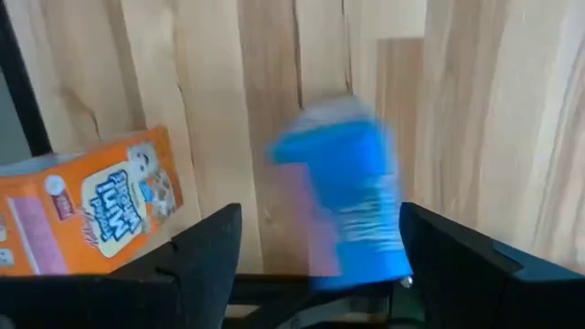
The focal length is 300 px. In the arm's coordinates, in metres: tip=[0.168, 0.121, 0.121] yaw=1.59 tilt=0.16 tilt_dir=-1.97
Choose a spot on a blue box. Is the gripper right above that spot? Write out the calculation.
Blue box: at (343, 197)
Spot straight below the gripper: (329, 196)
Gap right in the image ≈ 0.006 m
Gap up in the image ≈ -0.001 m
Image right, in the arm's axes = (cos(yaw), sin(yaw)) = (cos(1.59), sin(1.59)) = (-0.019, 1.000)
Image up, in the arm's axes = (-sin(yaw), cos(yaw)) = (-1.000, -0.019)
Move = gap right × image right + gap up × image up = 0.006 × (-0.019, 1.000) + (-0.001) × (-1.000, -0.019) = (0.001, 0.006) m
Target = tip + move = (0.168, 0.121) + (0.001, 0.006) = (0.169, 0.127) m
Distance to move = √(0.001² + 0.006²) = 0.006 m
Lined up (within 0.02 m)? 0.006 < 0.02, so yes
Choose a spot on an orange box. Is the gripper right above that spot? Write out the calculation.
Orange box: at (91, 215)
Spot straight below the gripper: (329, 196)
Gap right in the image ≈ -0.135 m
Gap up in the image ≈ -0.027 m
Image right, in the arm's axes = (cos(yaw), sin(yaw)) = (cos(1.59), sin(1.59)) = (-0.019, 1.000)
Image up, in the arm's axes = (-sin(yaw), cos(yaw)) = (-1.000, -0.019)
Move = gap right × image right + gap up × image up = -0.135 × (-0.019, 1.000) + (-0.027) × (-1.000, -0.019) = (0.030, -0.134) m
Target = tip + move = (0.168, 0.121) + (0.030, -0.134) = (0.198, -0.013) m
Distance to move = √(0.030² + (-0.134)²) = 0.137 m
Lined up (within 0.02 m)? 0.137 ≥ 0.02, so no
